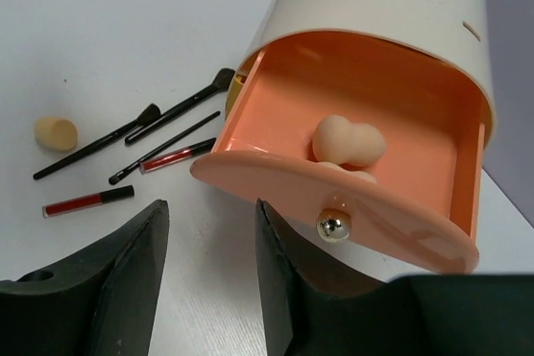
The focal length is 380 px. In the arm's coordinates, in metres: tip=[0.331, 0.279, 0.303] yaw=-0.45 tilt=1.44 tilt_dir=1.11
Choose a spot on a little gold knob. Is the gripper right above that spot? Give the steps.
Little gold knob: pixel (332, 225)
Going straight down, the gripper lands at: (189, 327)
Gap right in the picture ≈ 0.086 m
Gap up in the picture ≈ 0.034 m
Picture right, in the arm's axes = (cos(yaw), sin(yaw)) = (cos(-0.45), sin(-0.45)) = (0.900, -0.435)
Picture up, in the arm's axes = (-sin(yaw), cos(yaw)) = (0.435, 0.900)
Move = gap right × picture right + gap up × picture up = 0.086 × (0.900, -0.435) + 0.034 × (0.435, 0.900) = (0.092, -0.007) m
Target = tip + move = (0.331, 0.279) + (0.092, -0.007) = (0.423, 0.272) m
Length of the move = √(0.092² + (-0.007)²) = 0.092 m
Lined up (within 0.02 m)? 0.092 ≥ 0.02, so no
